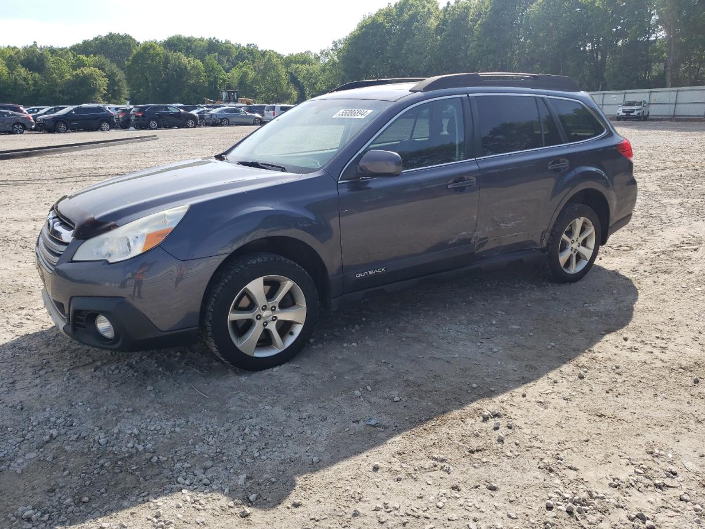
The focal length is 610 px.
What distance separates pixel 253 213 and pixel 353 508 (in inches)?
73.9

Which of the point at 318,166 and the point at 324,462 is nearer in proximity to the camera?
the point at 324,462

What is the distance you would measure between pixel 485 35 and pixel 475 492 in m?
72.4

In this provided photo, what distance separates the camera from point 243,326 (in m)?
3.96

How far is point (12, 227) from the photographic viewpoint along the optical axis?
27.1 feet

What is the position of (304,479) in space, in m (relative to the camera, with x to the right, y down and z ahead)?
(-0.24, 1.05, 2.98)

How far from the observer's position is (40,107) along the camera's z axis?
4985 cm

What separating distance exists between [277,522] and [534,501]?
3.83 ft

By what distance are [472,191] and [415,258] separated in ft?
2.38

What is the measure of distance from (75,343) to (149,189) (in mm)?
1318

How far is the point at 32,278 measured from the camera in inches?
234

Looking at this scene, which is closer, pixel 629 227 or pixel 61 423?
pixel 61 423

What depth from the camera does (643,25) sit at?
55729 mm

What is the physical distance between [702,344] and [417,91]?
2836mm

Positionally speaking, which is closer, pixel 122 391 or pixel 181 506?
pixel 181 506

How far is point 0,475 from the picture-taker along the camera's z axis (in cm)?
297

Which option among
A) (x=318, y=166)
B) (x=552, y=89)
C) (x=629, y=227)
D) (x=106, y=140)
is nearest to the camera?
(x=318, y=166)

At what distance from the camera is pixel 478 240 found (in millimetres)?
4950

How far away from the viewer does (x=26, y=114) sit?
117 ft

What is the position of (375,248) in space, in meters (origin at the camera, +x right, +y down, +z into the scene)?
(0.17, -0.12, 4.38)

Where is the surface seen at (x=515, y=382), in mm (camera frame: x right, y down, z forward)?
(1052, 762, 3944)

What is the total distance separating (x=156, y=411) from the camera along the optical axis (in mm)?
3569

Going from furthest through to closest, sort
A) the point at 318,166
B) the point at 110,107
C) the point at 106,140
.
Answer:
the point at 110,107
the point at 106,140
the point at 318,166
